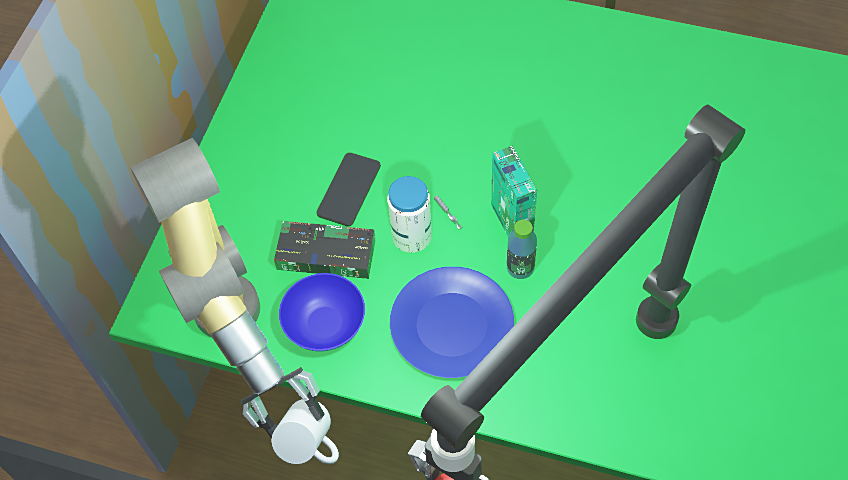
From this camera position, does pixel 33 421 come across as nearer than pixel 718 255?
No

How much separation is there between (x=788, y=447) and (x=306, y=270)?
860 mm

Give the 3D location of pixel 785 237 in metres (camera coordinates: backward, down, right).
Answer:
(-2.041, -0.004, 0.641)

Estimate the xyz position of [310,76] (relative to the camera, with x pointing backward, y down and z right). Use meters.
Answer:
(-2.265, -0.322, -0.223)

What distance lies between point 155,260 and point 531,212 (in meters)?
0.677

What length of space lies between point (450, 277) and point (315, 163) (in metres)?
0.358

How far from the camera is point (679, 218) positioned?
165.8cm

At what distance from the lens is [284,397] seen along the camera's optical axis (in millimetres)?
2740

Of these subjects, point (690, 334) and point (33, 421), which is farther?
point (33, 421)

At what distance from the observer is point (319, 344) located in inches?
77.13

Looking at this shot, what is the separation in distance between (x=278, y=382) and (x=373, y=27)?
2.881 ft

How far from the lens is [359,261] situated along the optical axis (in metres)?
2.007

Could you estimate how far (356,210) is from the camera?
2.093 metres

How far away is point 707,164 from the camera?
152.5 centimetres

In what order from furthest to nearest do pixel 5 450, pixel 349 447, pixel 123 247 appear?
pixel 349 447 → pixel 123 247 → pixel 5 450

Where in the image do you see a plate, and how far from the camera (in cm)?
(449, 320), 197.8 cm

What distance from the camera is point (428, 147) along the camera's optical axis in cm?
216.8

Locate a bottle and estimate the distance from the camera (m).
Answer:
(521, 250), 1.935 m

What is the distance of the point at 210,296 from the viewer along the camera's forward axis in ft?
5.526
